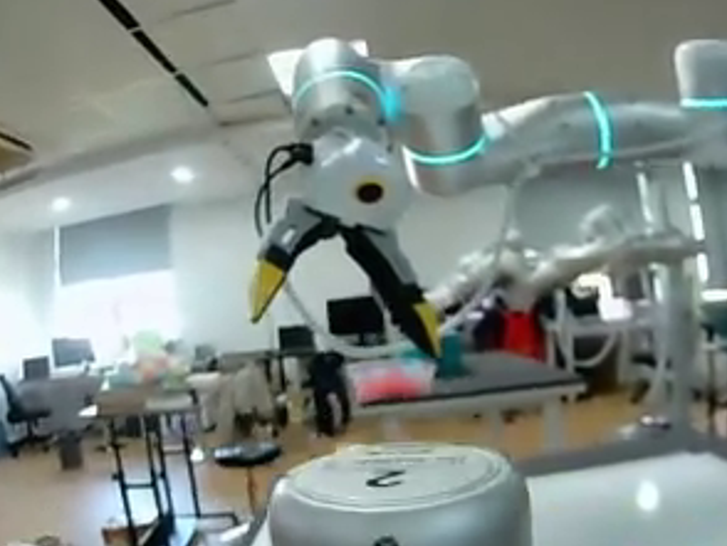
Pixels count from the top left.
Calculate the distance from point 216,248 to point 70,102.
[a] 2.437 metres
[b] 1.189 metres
[a]
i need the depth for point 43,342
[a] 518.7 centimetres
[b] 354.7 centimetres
[a]
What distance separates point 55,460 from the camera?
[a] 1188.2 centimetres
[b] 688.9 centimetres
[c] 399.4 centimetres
[c]
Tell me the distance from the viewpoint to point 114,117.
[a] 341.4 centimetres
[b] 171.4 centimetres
[a]
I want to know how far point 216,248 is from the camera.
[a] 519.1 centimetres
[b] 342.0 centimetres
[a]
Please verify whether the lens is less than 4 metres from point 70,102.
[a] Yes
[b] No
[a]
